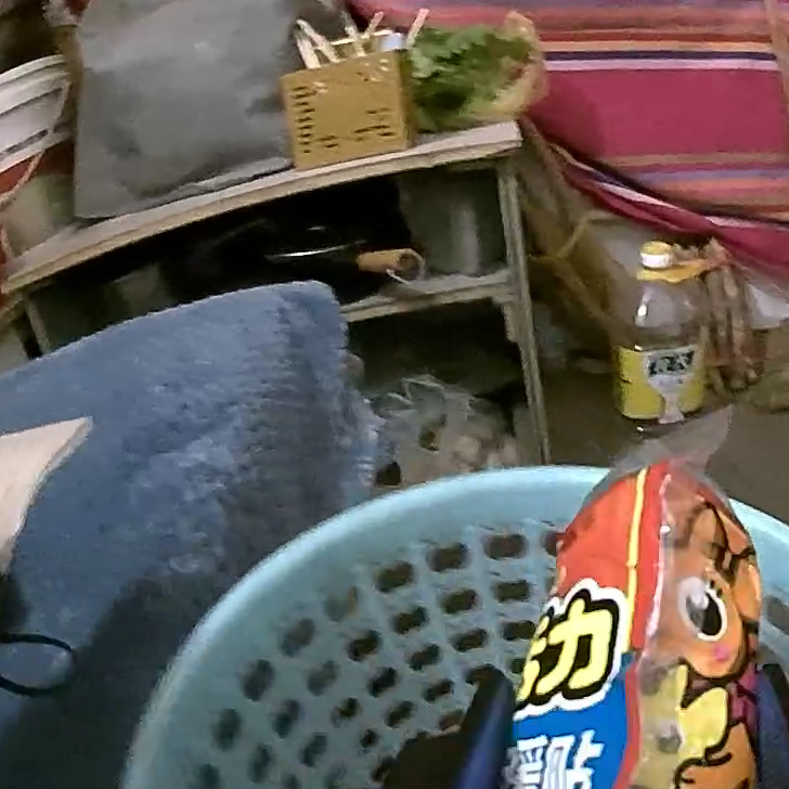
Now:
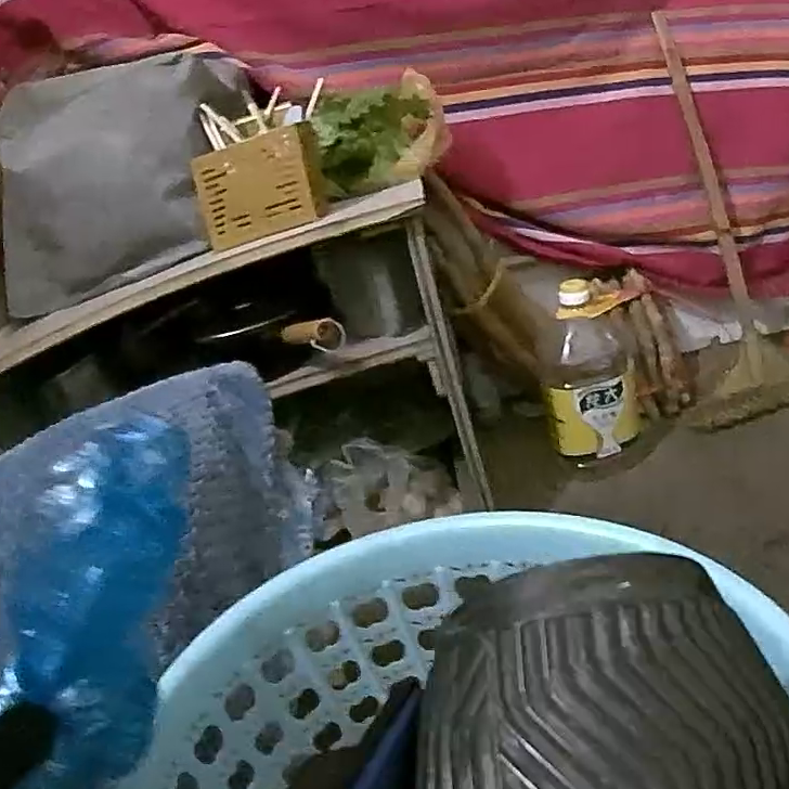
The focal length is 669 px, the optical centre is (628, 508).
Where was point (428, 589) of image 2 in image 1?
[515, 540]
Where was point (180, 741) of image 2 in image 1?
[229, 675]
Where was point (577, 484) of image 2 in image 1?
[635, 447]
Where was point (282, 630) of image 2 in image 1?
[351, 567]
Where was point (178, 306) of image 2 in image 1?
[250, 221]
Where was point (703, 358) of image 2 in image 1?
[773, 337]
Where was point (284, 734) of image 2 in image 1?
[339, 676]
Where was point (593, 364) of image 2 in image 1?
[666, 329]
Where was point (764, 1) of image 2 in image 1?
out of view
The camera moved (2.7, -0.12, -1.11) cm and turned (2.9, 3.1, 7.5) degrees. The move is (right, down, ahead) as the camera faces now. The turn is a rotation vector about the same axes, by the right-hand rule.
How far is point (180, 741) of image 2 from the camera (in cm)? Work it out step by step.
In image 1: (229, 675)
Lens distortion: too large to triangulate
Depth ~ 19.4 cm
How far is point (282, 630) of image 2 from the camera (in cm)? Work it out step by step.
In image 1: (351, 567)
Lens distortion: too large to triangulate
Depth ~ 23.9 cm
